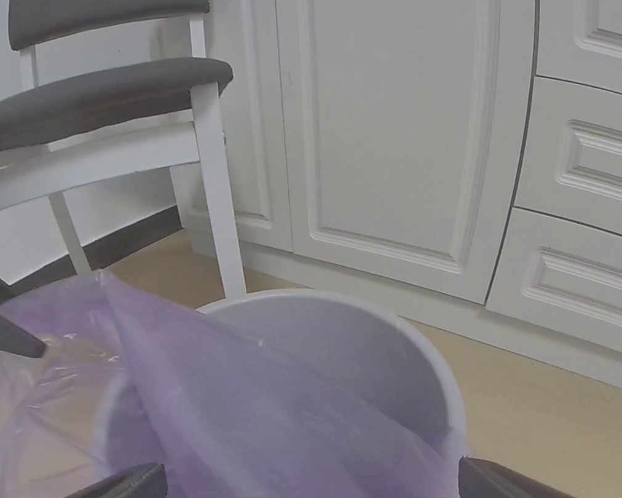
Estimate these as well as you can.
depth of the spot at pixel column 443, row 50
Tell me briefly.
Roughly 400 mm.

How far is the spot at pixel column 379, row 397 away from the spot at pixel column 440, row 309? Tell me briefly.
approx 358 mm

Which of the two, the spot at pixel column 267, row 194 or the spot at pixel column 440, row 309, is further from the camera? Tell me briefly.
Looks like the spot at pixel column 267, row 194.

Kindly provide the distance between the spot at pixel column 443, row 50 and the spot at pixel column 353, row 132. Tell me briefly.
About 189 mm.

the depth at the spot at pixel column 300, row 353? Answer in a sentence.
It's 291 mm away.

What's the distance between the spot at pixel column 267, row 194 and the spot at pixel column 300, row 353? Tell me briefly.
454 mm

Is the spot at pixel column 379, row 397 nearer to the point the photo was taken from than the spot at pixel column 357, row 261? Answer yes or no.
yes

